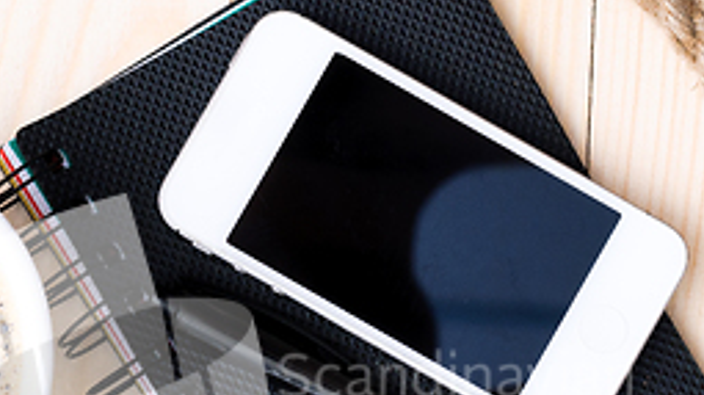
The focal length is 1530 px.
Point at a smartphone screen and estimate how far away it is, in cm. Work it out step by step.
Location: (423, 227)
Endpoints: (280, 147), (567, 307)
Size in the image = √((567 − 280)² + (307 − 147)²) = 329 px
Actual size ≈ 7.8 cm
Distance from the camera = focal length × actual size / size in the image = 1530 × 7.8 / 329 = 36.3 cm
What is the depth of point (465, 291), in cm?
36.1
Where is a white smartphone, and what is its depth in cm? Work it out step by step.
Location: (421, 227)
Endpoints: (211, 106), (636, 354)
Size in the image = √((636 − 211)² + (354 − 106)²) = 492 px
Actual size ≈ 11.6 cm
Distance from the camera = focal length × actual size / size in the image = 1530 × 11.6 / 492 = 36.1 cm
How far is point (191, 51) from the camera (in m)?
0.37
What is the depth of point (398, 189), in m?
0.36
